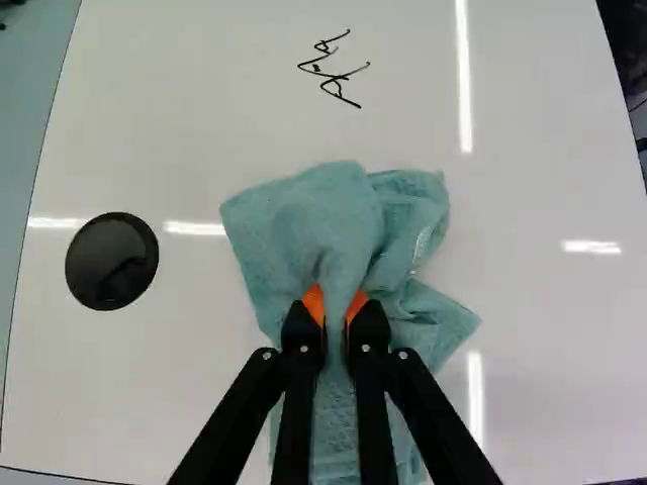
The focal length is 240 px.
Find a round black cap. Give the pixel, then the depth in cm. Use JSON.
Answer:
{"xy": [112, 261], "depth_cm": 21.7}

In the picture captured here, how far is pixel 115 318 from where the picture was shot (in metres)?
0.211

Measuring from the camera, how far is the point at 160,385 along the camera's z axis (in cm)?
20.2

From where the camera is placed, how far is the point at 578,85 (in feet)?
0.779

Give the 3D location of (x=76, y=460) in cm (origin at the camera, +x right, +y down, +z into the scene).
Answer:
(-21.9, 17.8, 19.3)

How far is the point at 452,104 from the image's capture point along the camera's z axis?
0.775 ft

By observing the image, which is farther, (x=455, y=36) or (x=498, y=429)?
(x=455, y=36)

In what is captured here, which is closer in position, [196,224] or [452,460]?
[452,460]

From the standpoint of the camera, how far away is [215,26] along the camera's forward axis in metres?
0.253

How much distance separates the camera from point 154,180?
0.229m

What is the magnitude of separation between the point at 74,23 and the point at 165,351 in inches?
15.30

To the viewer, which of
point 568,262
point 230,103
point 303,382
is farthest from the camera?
point 230,103

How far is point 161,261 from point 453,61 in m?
0.347

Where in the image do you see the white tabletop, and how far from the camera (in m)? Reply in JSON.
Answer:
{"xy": [152, 385], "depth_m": 0.202}

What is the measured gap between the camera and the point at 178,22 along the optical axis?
254mm

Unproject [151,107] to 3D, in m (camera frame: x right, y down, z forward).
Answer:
(-0.184, -0.147, 0.240)

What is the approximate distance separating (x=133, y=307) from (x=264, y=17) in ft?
1.055

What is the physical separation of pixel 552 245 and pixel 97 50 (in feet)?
1.666

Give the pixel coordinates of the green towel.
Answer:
[343, 223]

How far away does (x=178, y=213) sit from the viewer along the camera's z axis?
224 millimetres
